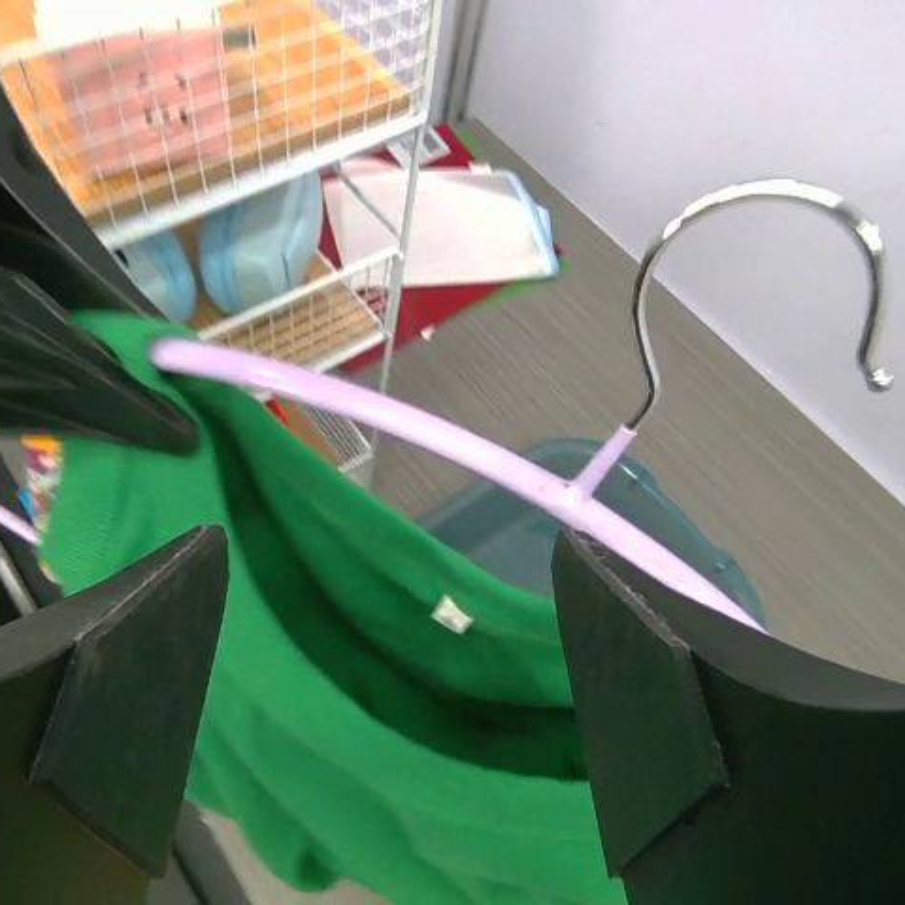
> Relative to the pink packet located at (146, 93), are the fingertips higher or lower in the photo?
lower
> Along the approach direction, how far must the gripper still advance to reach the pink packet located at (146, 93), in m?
~0.183m
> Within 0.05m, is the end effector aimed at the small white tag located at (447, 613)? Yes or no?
no
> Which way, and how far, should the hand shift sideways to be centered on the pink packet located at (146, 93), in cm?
8.8cm left
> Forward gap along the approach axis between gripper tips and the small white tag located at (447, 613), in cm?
~2.7cm
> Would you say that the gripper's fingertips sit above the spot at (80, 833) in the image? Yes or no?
yes
